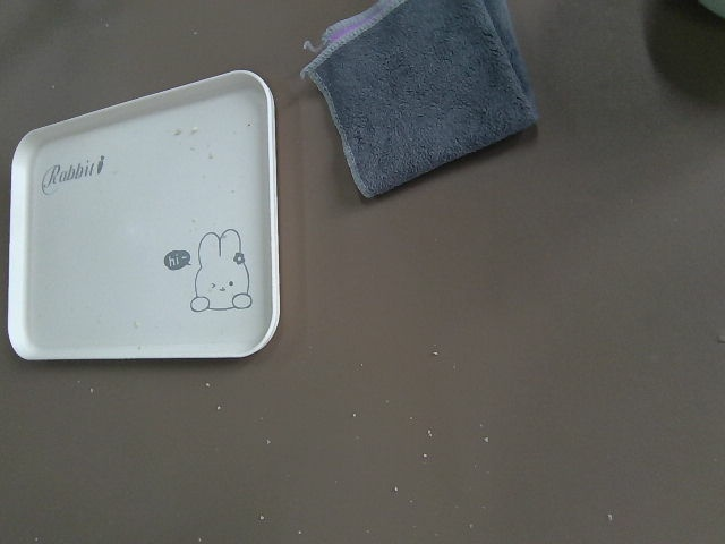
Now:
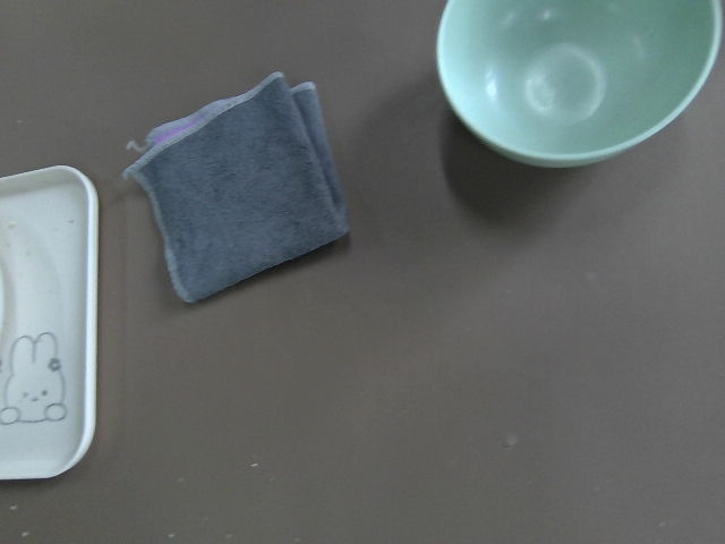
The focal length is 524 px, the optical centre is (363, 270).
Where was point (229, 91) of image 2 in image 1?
out of view
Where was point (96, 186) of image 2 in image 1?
[272, 89]
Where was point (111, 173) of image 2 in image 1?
[287, 75]
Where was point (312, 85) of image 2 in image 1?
out of view
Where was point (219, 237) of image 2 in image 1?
[397, 131]
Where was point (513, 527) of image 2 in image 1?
out of view
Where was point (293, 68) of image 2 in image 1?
out of view
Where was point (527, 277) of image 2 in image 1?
out of view
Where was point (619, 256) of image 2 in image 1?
out of view
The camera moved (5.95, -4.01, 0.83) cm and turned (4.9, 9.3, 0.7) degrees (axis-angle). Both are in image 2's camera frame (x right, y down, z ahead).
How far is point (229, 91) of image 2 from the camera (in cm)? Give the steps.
Same point in image 1: out of view, so can't triangulate
Depth ≈ 37.2 cm
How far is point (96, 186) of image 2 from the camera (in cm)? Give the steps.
Same point in image 1: (272, 89)
Lens distortion: small
With the camera's turn undone = (272, 89) rotated by (-4.9, -9.3, -0.7) degrees = (183, 133)
Disparity in x = 183 - 96 = 87 px
Pixels from centre = 183 - 363 = -180 px
Depth = (focal length × move right - pixels from centre × move ahead) / disparity = (524 × 5.95 - (-180) × 0.83) / 87 = (3117.8 - (-149.4)) / 87 = 3267.2 / 87 = 37.6 cm
